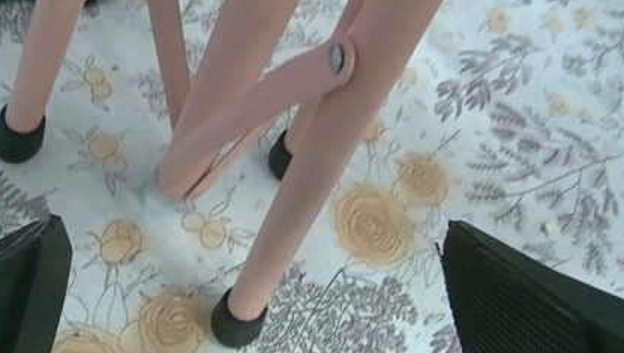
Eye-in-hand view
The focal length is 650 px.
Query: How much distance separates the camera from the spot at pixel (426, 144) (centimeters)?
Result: approx. 34.1 cm
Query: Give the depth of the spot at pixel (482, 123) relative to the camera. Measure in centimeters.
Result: approx. 36.4 cm
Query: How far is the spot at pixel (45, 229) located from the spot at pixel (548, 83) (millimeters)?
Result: approx. 341 mm
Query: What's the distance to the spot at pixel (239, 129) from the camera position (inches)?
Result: approx. 7.4 in
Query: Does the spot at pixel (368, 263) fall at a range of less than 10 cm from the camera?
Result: no
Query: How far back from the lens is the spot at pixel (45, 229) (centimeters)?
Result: approx. 13.2 cm
